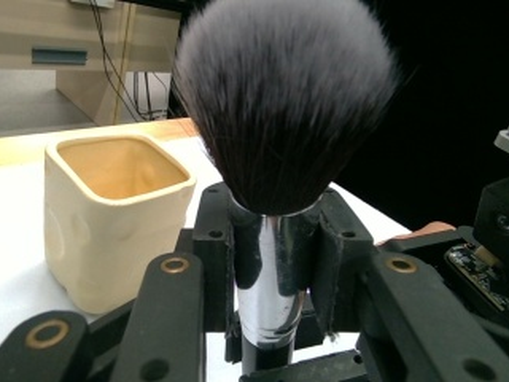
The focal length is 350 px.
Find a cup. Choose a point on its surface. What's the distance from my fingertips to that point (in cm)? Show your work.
Where the fingertips would meet: at (262, 213), depth ~ 11.4 cm
Cup: at (118, 185), depth ~ 28.6 cm
Forward = object depth - fingertip depth = 28.6 - 11.4 = 17.2 cm
Right of the fingertips ~ -10.5 cm
Down from the fingertips ~ -1.2 cm
Total distance = sqrt(forward**2 + right**2 + down**2) = sqrt(17.2**2 + (-10.5)**2 + (-1.2)**2) = 20.2 cm
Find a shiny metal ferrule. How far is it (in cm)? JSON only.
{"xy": [272, 237], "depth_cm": 8.1}
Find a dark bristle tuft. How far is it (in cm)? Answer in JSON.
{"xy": [285, 78], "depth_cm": 6.0}
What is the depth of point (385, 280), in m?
0.065
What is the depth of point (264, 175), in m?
0.070
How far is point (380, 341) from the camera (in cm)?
6.9
